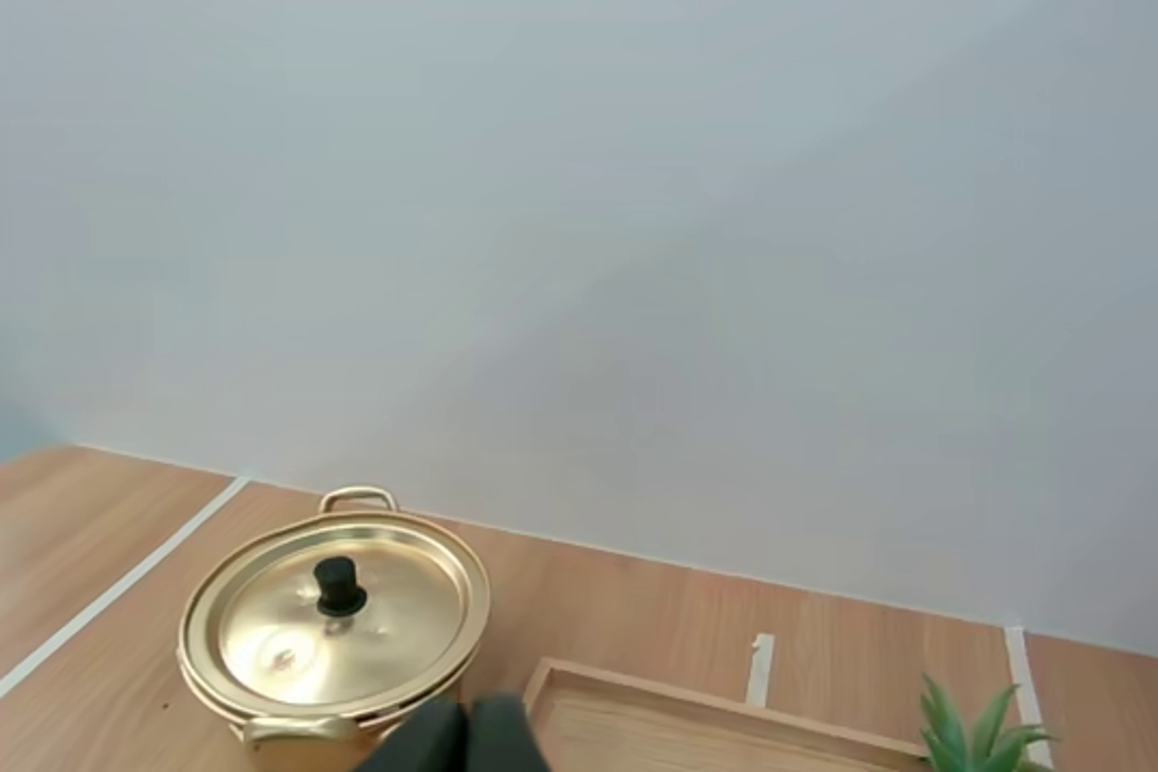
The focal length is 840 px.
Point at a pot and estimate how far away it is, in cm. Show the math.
Location: (348, 615)
Edges: (219, 715), (457, 537)
Apparent span = √((457 - 219)² + (715 - 537)²) = 297 px
Real span ≈ 17.1 cm
Distance = focal length × real span / apparent span = 840 × 17.1 / 297 = 48.4 cm
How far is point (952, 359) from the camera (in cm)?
49.3
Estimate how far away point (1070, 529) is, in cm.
52.9
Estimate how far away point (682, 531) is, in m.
0.620
